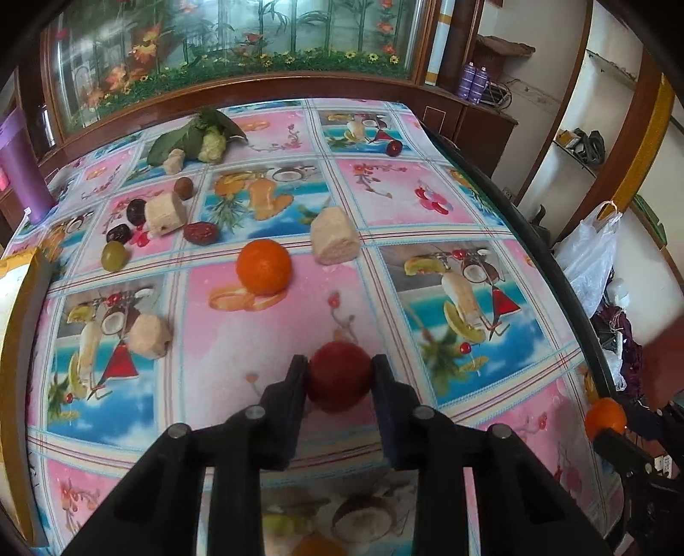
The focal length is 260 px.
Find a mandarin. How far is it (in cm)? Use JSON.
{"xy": [264, 263], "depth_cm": 15.0}
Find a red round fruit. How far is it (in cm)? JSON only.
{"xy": [340, 375], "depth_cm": 10.3}
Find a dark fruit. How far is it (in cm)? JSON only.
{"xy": [136, 207], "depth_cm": 18.4}
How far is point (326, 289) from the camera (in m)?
0.175
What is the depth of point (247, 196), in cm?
22.7
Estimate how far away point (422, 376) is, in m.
0.146
